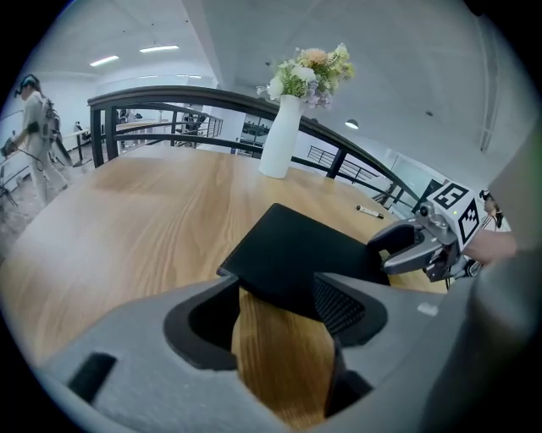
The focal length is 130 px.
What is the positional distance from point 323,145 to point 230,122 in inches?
163.66

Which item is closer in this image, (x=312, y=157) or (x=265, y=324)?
(x=265, y=324)

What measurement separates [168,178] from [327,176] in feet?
3.00

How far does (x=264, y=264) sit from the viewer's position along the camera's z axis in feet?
0.35

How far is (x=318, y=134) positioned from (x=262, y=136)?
5.72 meters

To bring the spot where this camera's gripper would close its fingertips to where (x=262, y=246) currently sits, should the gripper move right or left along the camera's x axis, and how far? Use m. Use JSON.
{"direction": "left", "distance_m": 0.019}

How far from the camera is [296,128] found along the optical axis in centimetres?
33.0

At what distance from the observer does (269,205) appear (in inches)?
9.56

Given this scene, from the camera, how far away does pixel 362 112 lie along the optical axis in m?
3.04

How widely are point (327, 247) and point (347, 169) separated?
5.70m

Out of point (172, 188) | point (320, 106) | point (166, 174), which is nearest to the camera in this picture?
point (172, 188)

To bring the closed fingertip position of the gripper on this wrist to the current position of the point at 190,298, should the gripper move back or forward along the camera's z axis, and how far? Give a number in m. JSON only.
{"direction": "back", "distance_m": 0.062}

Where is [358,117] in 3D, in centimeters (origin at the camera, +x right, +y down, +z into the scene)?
(293.9, -337.7, 334.5)

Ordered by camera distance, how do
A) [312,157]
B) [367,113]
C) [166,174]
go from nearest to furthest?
[166,174] → [367,113] → [312,157]

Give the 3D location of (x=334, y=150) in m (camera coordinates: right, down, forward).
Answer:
(2.669, -2.885, 5.069)

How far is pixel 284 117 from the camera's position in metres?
0.30

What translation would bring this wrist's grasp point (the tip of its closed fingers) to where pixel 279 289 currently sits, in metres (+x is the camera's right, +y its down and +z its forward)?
(-0.004, 0.009, -0.013)

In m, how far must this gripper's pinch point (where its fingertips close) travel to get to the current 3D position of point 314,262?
0.03

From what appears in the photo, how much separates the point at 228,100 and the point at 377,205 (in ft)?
2.92

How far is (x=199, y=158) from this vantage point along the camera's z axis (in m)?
0.36

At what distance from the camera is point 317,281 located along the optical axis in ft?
0.28

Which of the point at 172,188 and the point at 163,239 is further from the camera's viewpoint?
the point at 172,188

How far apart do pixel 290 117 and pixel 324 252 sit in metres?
0.35

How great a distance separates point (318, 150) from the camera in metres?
5.23

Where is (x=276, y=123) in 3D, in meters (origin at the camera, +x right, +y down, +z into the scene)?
(0.006, -0.257, 0.314)

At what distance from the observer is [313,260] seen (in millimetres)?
120

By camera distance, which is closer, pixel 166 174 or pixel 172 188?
pixel 172 188
